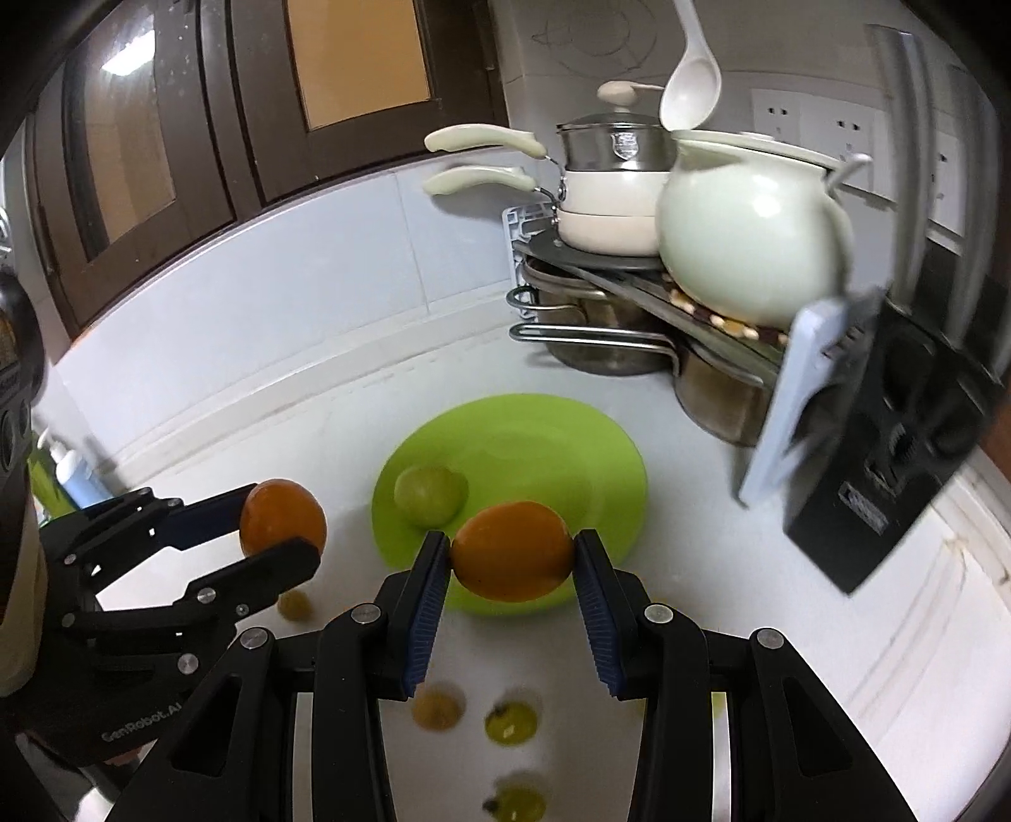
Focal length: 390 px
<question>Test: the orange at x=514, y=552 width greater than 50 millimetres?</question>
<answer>no</answer>
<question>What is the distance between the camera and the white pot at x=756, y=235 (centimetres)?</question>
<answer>about 17.2 centimetres</answer>
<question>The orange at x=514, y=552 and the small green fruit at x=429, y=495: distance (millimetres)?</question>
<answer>about 178 millimetres</answer>
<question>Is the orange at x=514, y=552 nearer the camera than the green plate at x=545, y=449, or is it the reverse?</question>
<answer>the orange</answer>
